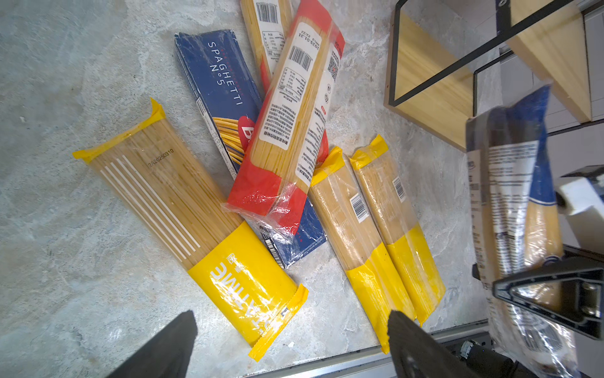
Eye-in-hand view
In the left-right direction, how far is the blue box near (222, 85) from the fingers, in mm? About 80 mm to the left, I think.
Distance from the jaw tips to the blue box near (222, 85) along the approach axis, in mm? Still 198 mm.
